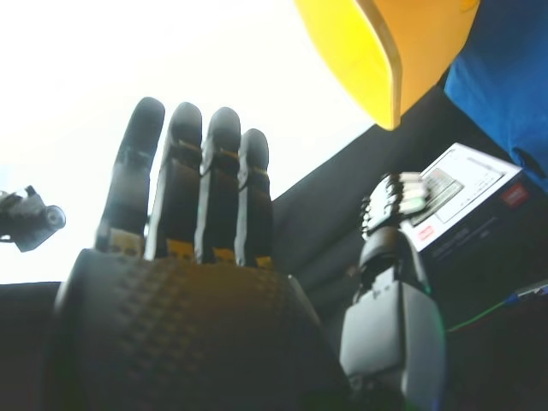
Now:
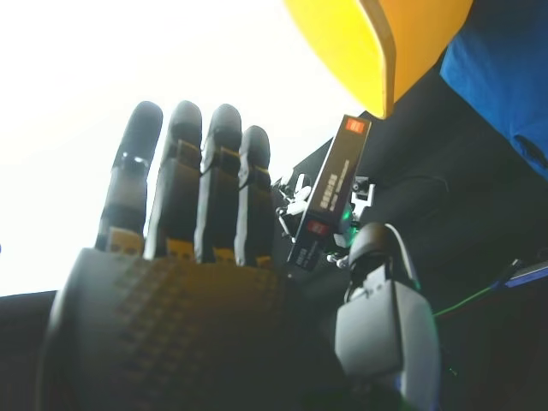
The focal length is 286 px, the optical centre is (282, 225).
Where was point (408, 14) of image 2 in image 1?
[414, 37]
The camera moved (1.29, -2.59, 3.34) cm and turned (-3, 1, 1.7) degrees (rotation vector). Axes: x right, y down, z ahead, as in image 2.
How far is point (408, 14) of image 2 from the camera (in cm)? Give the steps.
Same point in image 1: (414, 37)
Lens distortion: too large to triangulate
Depth by eye ≈ 26.0 cm
